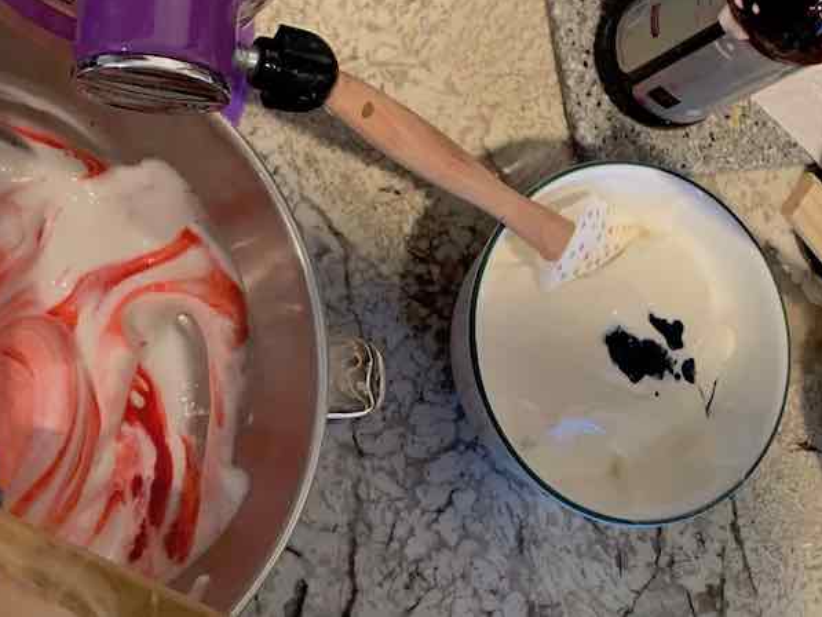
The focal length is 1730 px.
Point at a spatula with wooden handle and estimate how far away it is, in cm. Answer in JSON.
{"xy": [430, 153], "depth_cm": 71.3}
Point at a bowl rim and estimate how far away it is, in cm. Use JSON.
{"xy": [493, 416], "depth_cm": 74.7}
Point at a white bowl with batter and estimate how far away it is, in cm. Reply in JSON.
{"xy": [628, 353], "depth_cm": 81.3}
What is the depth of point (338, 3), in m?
0.797
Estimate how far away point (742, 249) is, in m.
0.821
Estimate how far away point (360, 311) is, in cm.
79.2
